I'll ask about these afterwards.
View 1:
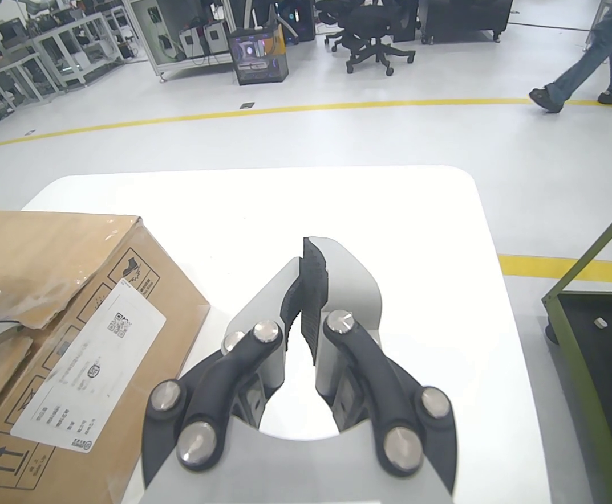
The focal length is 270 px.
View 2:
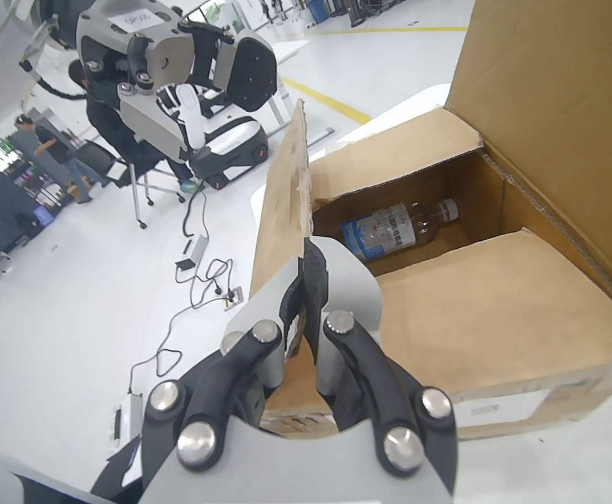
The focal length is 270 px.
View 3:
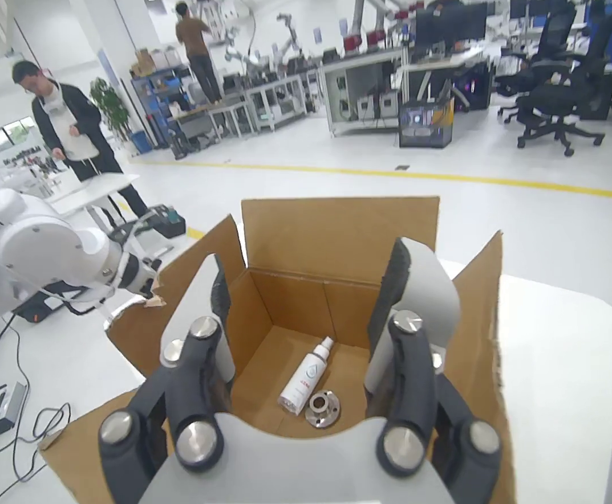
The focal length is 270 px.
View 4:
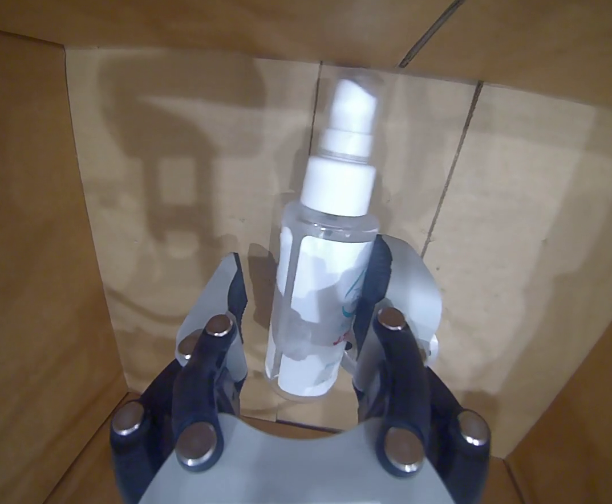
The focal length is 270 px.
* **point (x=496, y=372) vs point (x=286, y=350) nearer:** Point (x=286, y=350).
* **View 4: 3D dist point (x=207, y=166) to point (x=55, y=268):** 0.3 feet.
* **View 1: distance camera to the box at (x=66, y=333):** 0.6 feet.
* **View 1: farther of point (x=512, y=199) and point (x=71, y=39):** Point (x=71, y=39).
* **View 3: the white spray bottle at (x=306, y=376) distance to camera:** 1.4 feet.
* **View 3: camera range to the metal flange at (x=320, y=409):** 1.3 feet.
